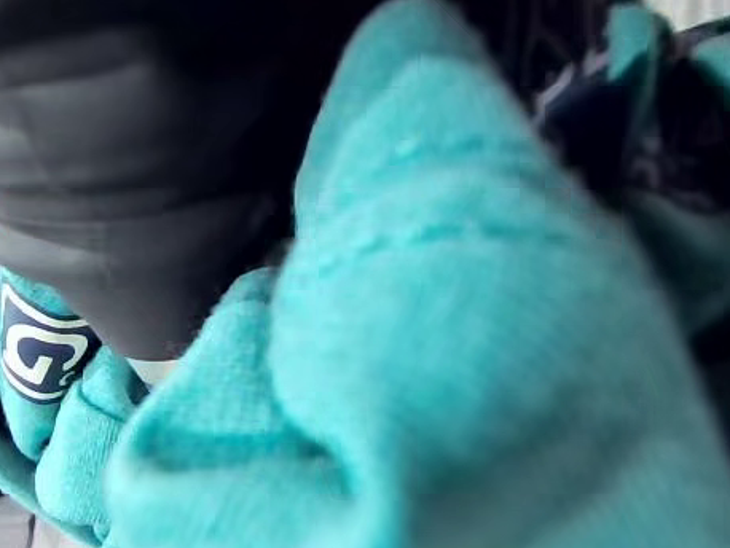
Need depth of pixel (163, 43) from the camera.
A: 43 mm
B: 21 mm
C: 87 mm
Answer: A
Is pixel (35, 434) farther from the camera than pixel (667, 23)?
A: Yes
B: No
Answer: A
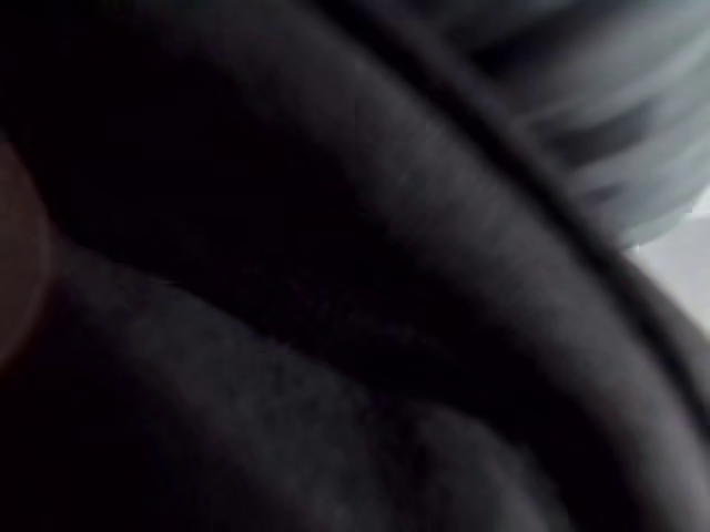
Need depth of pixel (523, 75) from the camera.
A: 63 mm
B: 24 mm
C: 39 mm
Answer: A
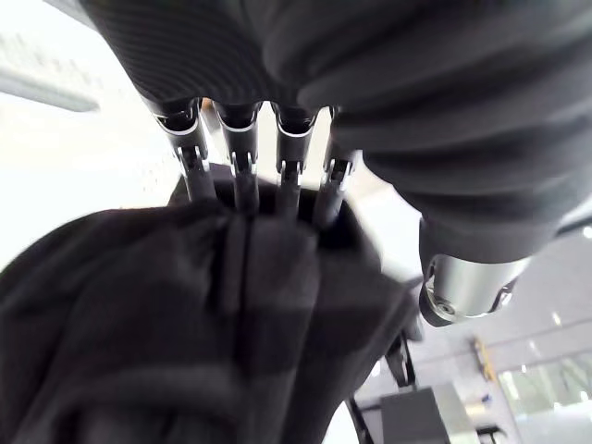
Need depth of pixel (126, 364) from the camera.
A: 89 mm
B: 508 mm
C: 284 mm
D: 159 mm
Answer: A
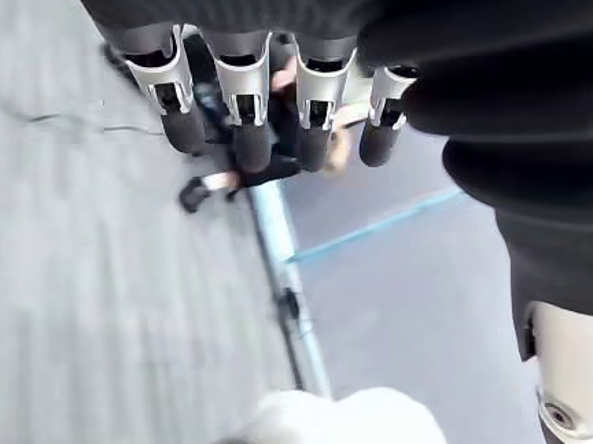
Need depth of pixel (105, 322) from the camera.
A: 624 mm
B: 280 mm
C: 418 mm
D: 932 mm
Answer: D
